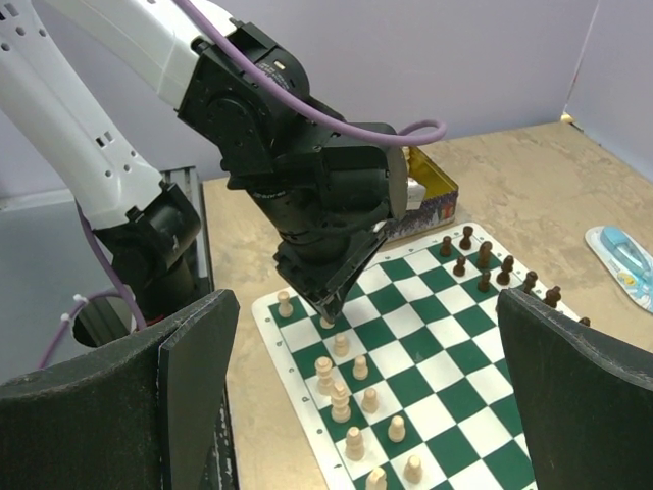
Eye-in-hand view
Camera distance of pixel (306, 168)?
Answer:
About 310 millimetres.
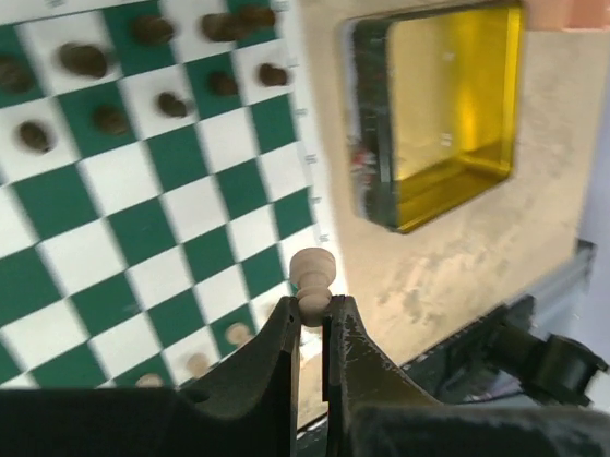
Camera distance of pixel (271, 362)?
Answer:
About 91 millimetres.
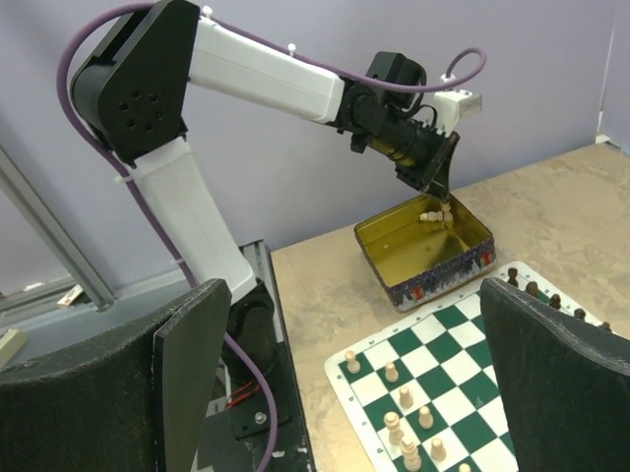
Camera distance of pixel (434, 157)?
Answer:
About 587 millimetres.
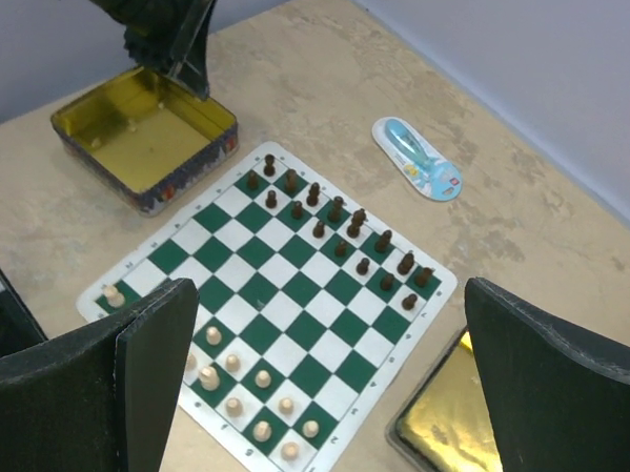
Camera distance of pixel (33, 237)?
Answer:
About 555 millimetres.
